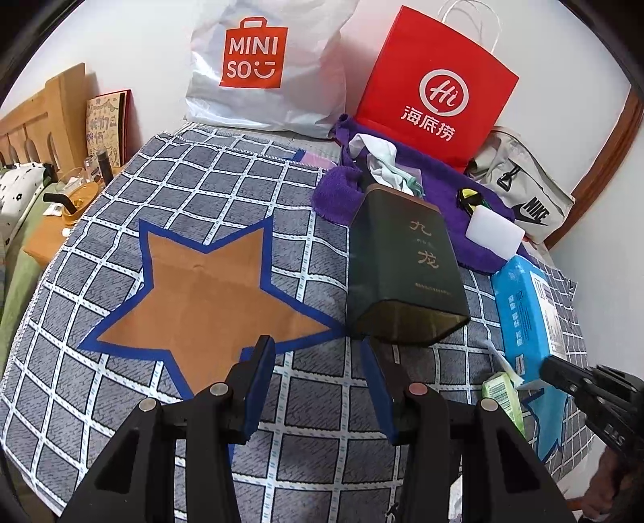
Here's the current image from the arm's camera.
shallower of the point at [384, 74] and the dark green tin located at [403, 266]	the dark green tin located at [403, 266]
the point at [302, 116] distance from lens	293 mm
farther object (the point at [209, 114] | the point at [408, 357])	the point at [209, 114]
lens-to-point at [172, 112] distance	412 mm
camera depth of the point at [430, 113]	302 mm
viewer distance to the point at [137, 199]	192 mm
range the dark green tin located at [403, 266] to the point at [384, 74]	326 mm
